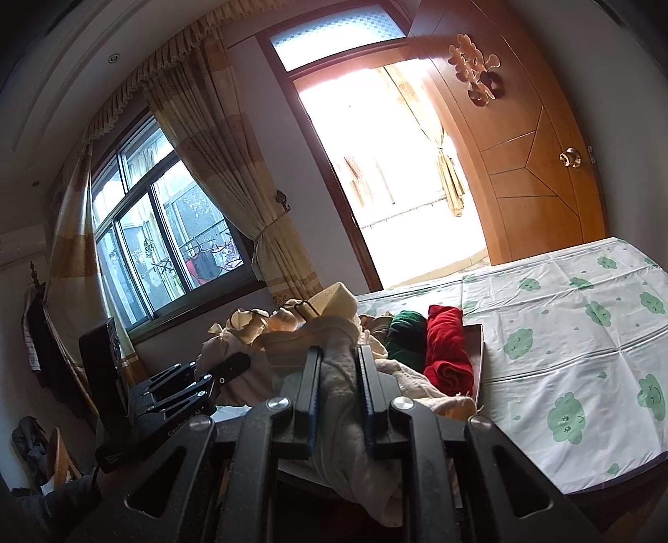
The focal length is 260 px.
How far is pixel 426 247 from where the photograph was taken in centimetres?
275.2

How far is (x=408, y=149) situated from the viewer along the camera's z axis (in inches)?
97.37

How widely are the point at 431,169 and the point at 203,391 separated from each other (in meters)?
2.972

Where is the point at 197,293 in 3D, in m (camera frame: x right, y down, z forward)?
(-0.933, 0.035, 1.539)

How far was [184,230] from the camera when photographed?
1.496 m

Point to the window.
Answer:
(167,234)

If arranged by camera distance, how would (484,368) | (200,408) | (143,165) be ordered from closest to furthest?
1. (200,408)
2. (484,368)
3. (143,165)

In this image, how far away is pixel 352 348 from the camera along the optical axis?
0.123m

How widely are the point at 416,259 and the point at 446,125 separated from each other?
5.711 feet

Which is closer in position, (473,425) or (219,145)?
(473,425)

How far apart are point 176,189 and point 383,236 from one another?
6.910 ft

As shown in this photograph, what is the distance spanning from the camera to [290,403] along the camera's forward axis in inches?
3.11

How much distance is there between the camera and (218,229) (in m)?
1.468

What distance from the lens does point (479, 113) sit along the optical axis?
0.810 m

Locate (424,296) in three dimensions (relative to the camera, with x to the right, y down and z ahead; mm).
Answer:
(205, 20, 580)

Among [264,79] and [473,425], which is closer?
[473,425]

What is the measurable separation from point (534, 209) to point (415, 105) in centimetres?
226.6

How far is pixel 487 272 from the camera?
0.536 m
